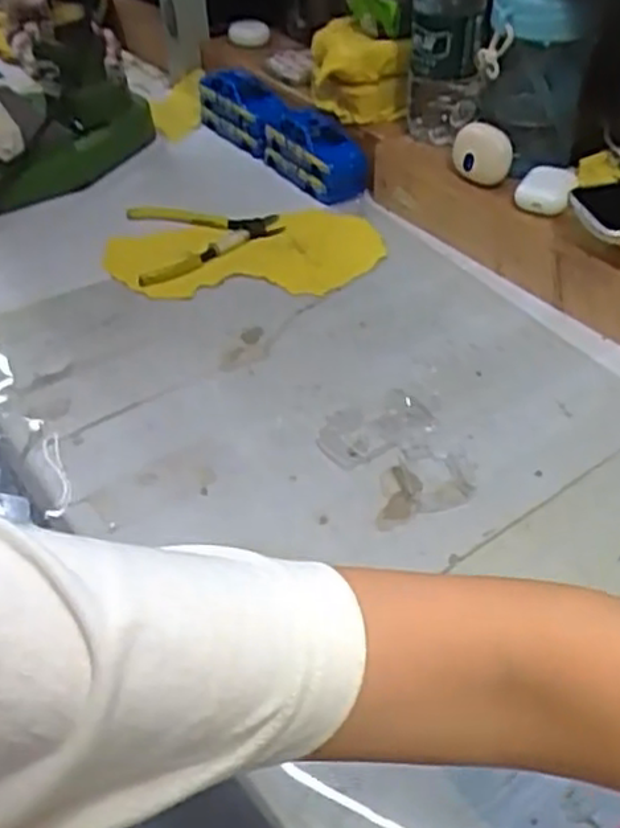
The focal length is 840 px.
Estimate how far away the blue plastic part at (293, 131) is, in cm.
88.9
